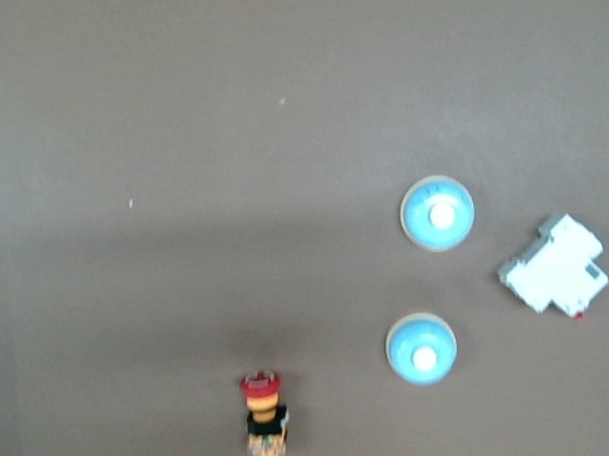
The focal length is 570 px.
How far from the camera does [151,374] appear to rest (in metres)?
0.549

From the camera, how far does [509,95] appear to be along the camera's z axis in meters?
0.501

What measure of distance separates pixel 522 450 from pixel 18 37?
23.74 inches

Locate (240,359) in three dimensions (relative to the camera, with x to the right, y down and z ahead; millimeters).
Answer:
(-61, 126, 540)

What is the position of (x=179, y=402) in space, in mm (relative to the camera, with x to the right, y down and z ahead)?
(-121, 170, 548)

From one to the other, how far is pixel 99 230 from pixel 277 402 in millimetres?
230

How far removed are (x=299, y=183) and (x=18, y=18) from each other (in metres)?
0.293

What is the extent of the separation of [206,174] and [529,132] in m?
0.290

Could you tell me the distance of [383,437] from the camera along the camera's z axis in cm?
53.1

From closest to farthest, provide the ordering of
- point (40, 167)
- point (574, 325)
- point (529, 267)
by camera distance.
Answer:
point (529, 267), point (574, 325), point (40, 167)

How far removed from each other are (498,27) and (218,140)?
0.263 metres

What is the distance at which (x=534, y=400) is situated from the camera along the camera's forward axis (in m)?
0.515

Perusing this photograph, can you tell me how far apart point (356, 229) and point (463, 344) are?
14.6 cm

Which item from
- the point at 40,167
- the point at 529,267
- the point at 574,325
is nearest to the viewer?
the point at 529,267

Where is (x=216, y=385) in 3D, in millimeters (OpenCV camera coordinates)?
(-85, 152, 543)

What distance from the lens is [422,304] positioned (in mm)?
521

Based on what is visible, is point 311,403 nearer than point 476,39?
No

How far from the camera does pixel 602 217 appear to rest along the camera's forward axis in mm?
498

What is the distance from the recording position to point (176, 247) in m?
0.538

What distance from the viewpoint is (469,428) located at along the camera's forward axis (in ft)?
1.715

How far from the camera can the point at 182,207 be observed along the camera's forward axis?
21.07 inches

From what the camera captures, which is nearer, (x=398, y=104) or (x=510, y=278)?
(x=510, y=278)

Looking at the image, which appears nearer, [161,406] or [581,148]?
[581,148]
